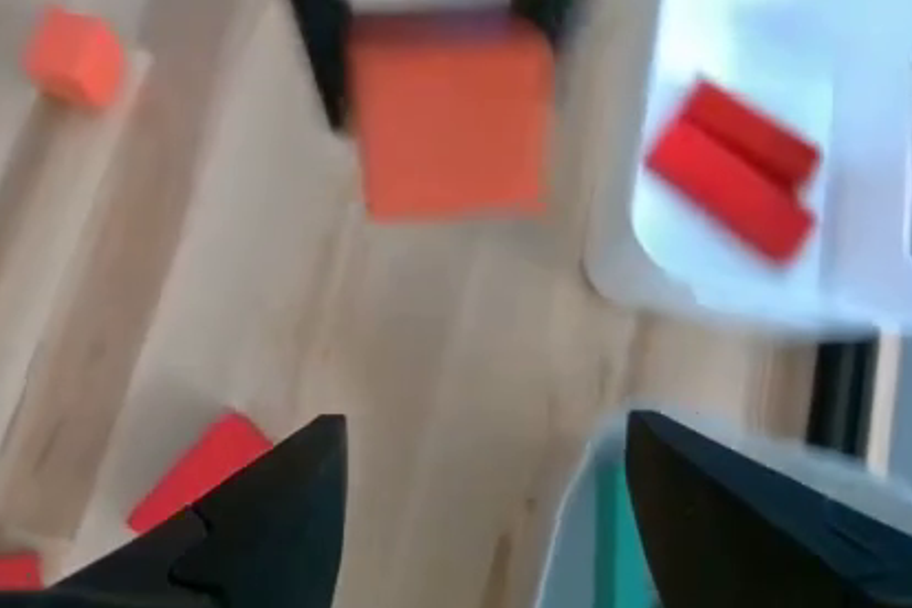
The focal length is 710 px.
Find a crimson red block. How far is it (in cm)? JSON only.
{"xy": [230, 446], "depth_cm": 29.2}
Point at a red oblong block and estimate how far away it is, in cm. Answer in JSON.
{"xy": [734, 122], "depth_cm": 37.0}
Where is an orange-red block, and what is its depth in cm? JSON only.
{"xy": [450, 71], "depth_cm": 12.2}
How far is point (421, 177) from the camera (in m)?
0.136
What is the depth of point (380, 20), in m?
0.128
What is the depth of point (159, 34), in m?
0.355
